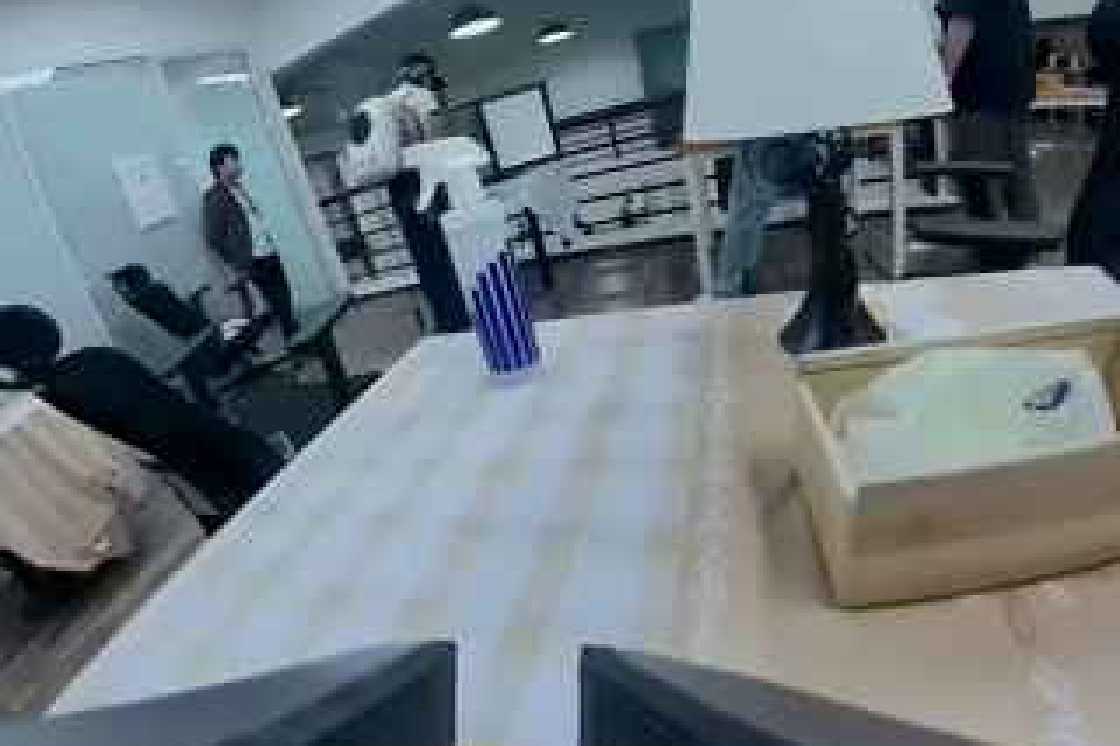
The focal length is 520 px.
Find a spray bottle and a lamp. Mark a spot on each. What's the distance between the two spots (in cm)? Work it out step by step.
Spray bottle: at (449, 162), depth ≈ 44.8 cm
Lamp: at (806, 26), depth ≈ 30.2 cm
Difference across the image ≈ 27.2 cm
Depth difference = 44.8 - 30.2 = 14.6 cm
Straight-line distance = sqrt(difference across the image^2 + depth difference^2) = sqrt(27.2^2 + 14.6^2) = 30.9 cm
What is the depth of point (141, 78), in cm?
250.9
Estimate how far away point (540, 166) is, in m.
2.66
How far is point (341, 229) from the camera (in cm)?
398.0
